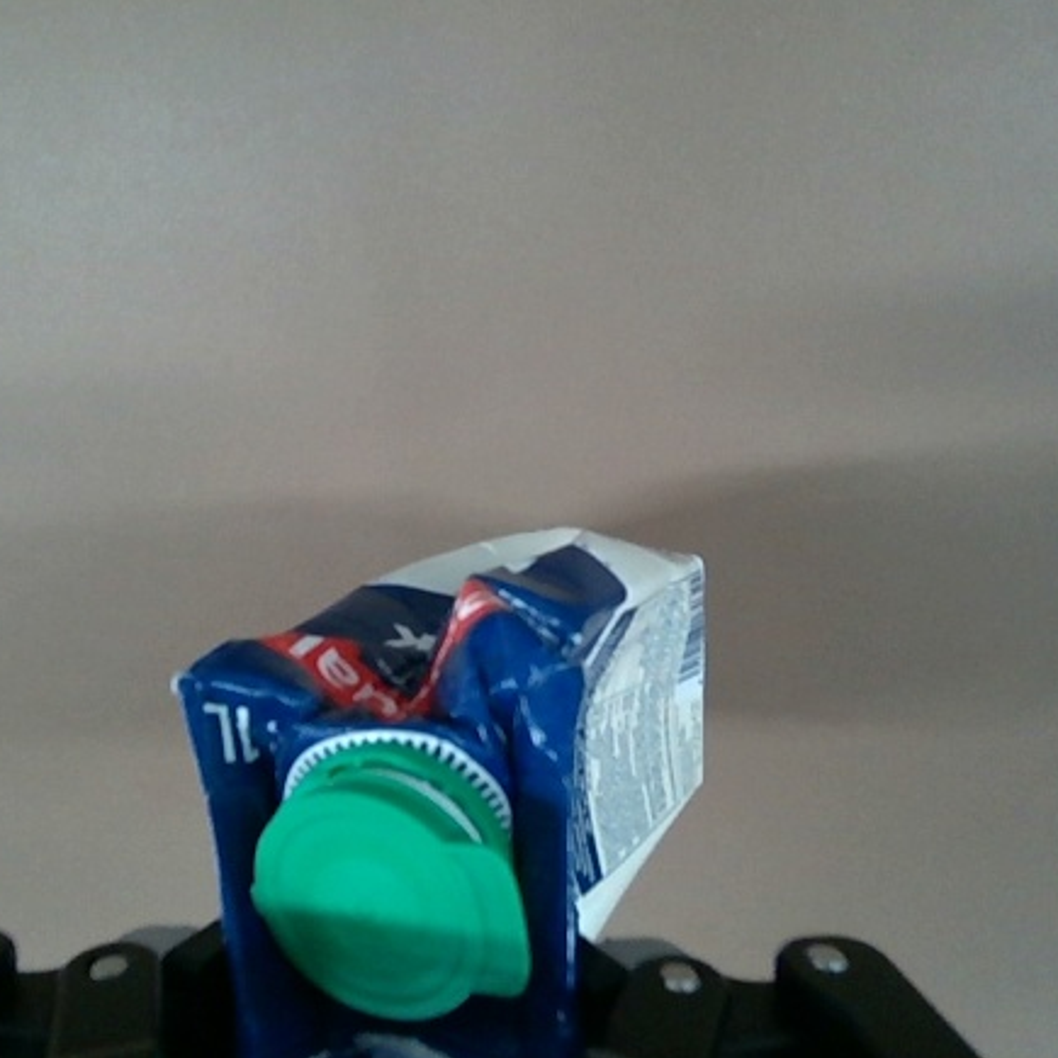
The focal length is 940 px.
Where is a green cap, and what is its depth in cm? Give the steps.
Location: (385, 884)
Endpoints: (357, 745), (410, 1017)
Apparent span = √((410 − 357)² + (1017 − 745)²) = 277 px
Physical span ≈ 3.3 cm
Depth = focal length × physical span ÷ apparent span = 940 × 3.3 ÷ 277 = 11.2 cm
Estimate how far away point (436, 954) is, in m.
0.111
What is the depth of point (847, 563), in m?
0.343
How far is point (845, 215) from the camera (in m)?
0.307
